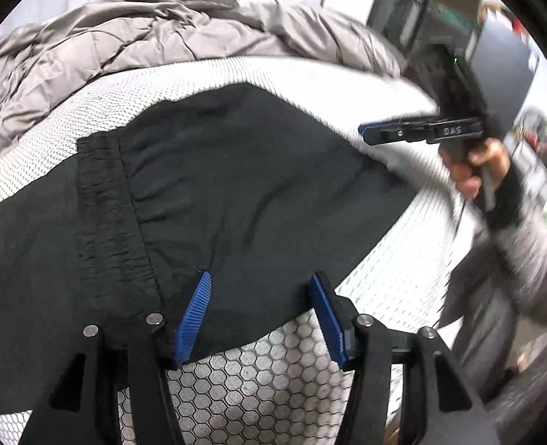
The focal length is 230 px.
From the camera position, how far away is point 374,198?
19.8 cm

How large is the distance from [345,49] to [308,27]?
0.14 meters

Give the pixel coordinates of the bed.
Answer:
(394, 265)

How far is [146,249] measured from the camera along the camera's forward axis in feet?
0.43

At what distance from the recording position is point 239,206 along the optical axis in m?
0.16

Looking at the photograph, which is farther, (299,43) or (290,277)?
(299,43)

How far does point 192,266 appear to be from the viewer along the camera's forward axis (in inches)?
5.36

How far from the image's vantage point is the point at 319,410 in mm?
107

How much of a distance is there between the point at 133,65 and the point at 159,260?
22.04 inches

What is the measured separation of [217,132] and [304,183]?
3.75 inches

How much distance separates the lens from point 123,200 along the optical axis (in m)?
0.14

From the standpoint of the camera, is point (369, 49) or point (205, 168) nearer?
point (205, 168)

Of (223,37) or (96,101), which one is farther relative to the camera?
(223,37)

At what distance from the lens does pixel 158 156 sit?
16.9cm

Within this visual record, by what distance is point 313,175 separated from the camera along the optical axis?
0.20m

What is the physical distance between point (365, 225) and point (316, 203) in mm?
46

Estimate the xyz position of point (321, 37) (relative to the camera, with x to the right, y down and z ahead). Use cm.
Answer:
(16.0, -58.0, 52.8)

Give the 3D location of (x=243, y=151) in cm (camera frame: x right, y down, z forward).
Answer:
(-2.7, -6.3, 19.4)
